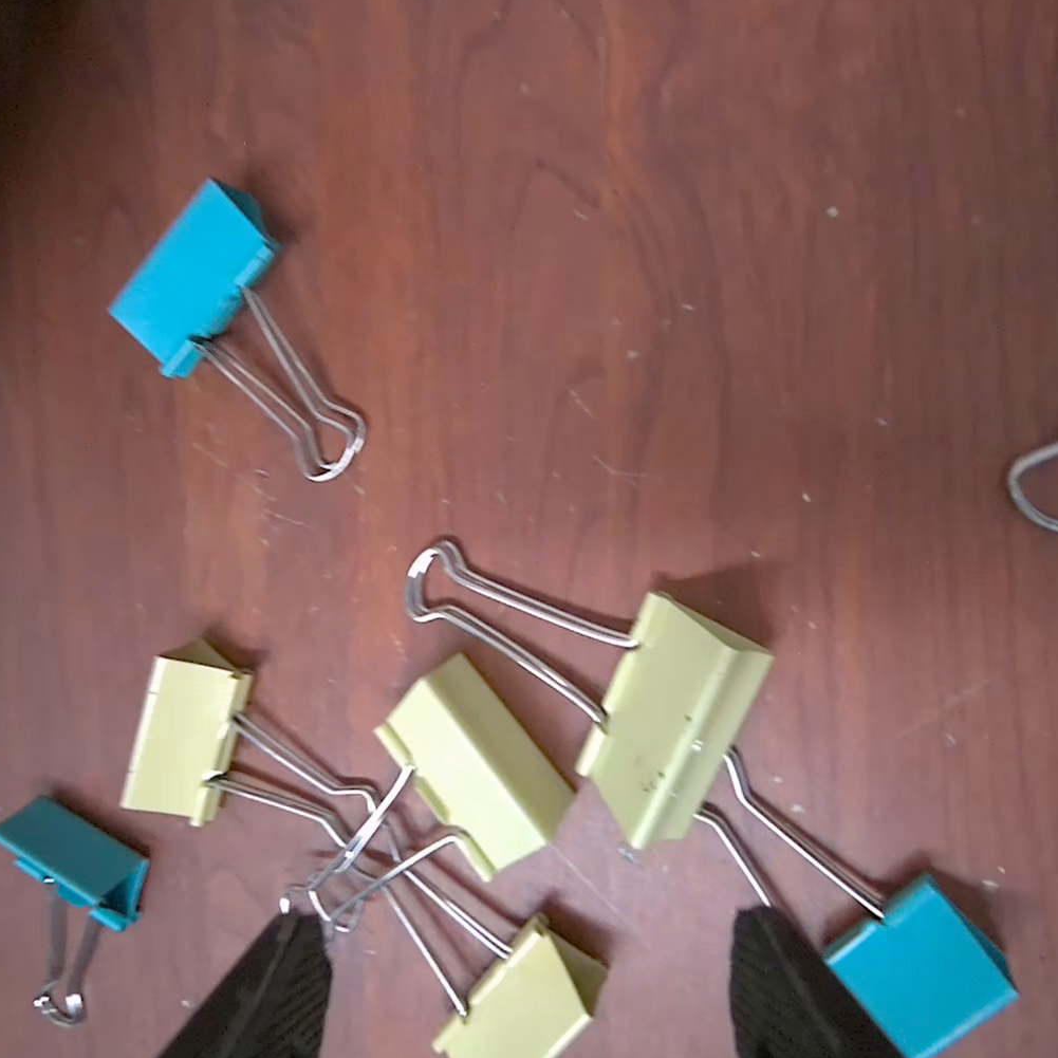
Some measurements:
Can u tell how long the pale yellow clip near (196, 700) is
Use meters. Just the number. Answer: 0.052
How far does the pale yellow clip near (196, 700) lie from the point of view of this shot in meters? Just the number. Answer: 0.222
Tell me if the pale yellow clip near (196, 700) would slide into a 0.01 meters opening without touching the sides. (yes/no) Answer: no
